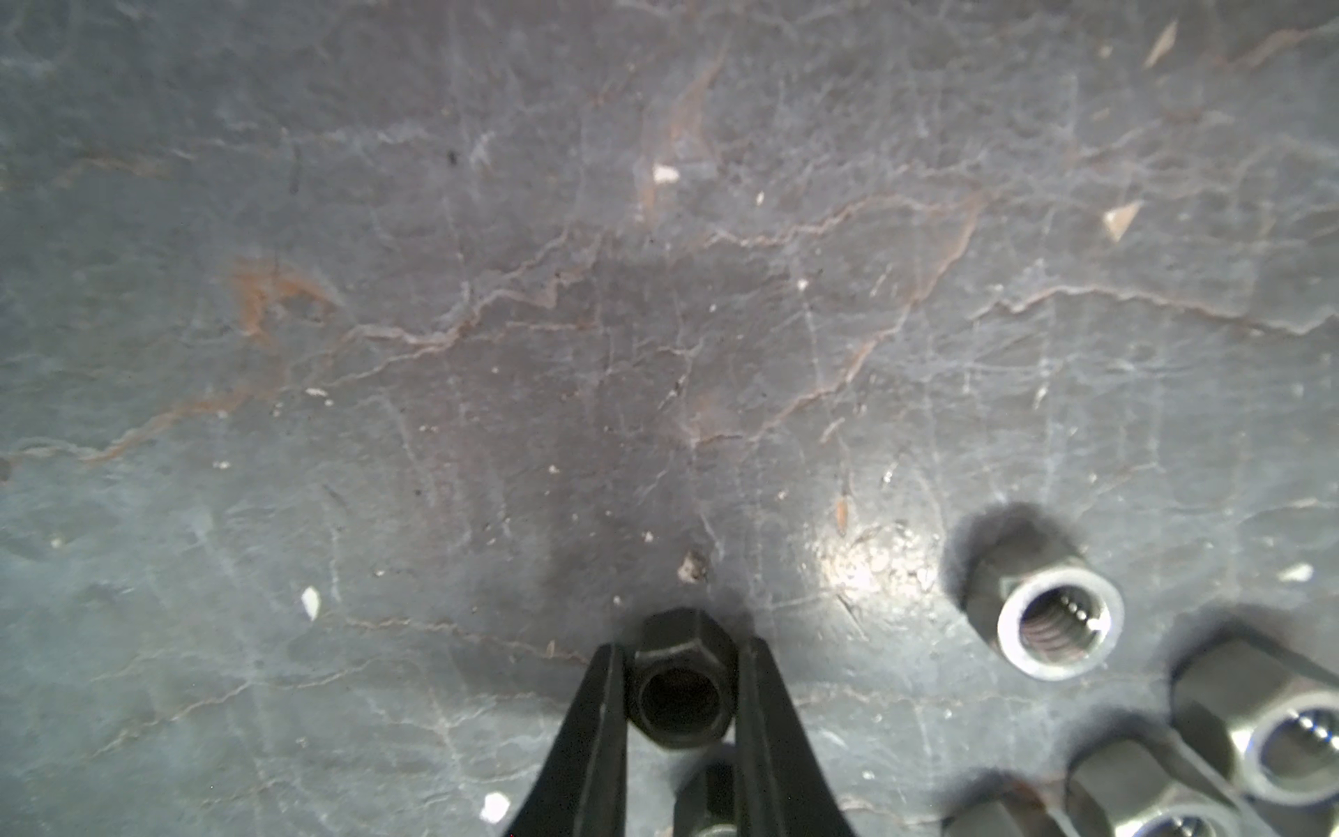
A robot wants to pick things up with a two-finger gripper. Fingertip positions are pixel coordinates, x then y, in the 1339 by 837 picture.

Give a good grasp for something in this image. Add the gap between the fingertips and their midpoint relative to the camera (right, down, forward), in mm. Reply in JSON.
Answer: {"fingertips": [[943, 678], [1121, 508]], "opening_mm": 45, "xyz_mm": [68, 35, 90]}

